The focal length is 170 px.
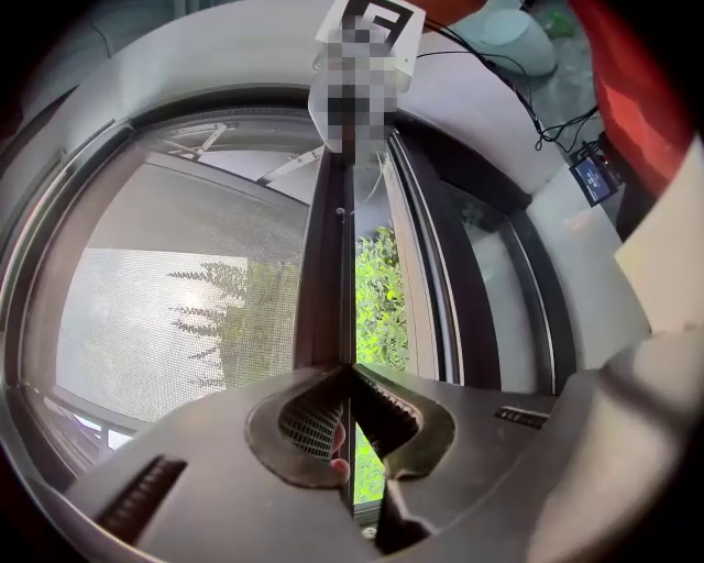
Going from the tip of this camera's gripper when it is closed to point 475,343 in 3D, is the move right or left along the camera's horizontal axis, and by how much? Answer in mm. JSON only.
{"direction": "right", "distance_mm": 119}

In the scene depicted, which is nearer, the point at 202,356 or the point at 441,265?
the point at 441,265

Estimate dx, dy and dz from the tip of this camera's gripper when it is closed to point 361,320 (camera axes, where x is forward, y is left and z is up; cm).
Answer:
(54.0, -4.0, -10.2)

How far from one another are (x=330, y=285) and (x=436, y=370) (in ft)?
0.433

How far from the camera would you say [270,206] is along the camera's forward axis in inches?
19.24

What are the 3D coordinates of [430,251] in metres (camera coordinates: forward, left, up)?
(0.184, -0.096, 0.036)

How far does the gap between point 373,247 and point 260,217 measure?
42.7cm

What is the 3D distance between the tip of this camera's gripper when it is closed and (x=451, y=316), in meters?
0.103

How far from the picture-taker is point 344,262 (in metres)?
0.136

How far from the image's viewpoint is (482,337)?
0.144 meters

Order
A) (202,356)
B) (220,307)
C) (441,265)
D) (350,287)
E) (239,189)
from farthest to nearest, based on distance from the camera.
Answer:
(239,189) > (220,307) > (202,356) > (441,265) > (350,287)

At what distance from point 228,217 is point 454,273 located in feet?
1.803

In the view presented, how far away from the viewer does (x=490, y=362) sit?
0.135 metres

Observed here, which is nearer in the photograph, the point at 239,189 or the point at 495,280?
the point at 239,189

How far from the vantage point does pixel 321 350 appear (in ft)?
0.371

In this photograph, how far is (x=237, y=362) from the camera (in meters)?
0.316

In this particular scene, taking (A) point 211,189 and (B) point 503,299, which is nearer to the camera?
(A) point 211,189

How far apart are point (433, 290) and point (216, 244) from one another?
49.5 cm

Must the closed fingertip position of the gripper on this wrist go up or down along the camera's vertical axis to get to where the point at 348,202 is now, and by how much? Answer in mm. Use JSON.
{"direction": "up", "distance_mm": 133}

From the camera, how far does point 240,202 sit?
0.433 m

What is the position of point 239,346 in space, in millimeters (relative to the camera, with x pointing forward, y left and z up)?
(330, 255, -152)

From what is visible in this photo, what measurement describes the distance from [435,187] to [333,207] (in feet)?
0.635

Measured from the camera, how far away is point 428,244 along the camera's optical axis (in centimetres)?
18.8

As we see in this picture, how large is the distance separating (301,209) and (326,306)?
0.494 m

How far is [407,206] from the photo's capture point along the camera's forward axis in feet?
0.731

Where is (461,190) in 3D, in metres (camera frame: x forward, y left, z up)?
(0.471, -0.389, 0.316)

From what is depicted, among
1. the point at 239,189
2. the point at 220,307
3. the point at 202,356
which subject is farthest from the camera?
the point at 239,189
